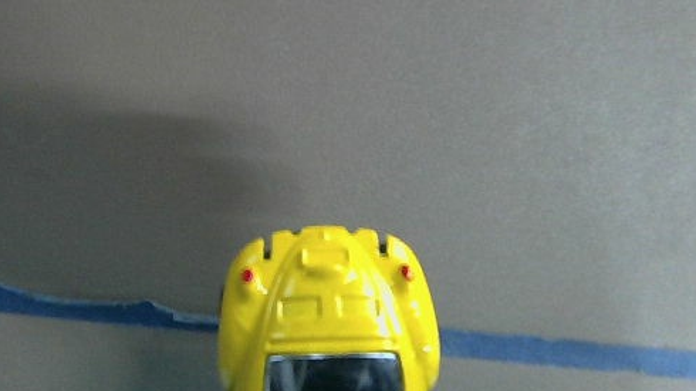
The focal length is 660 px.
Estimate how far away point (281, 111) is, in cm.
19.0
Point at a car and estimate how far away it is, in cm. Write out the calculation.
Position in the image: (330, 330)
Opposite edges: (219, 334), (438, 334)
Apparent span = 438 − 219 = 219 px
Physical span ≈ 4.4 cm
Distance = focal length × physical span / apparent span = 660 × 4.4 / 219 = 13.3 cm
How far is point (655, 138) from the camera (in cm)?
19.4
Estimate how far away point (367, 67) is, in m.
0.188
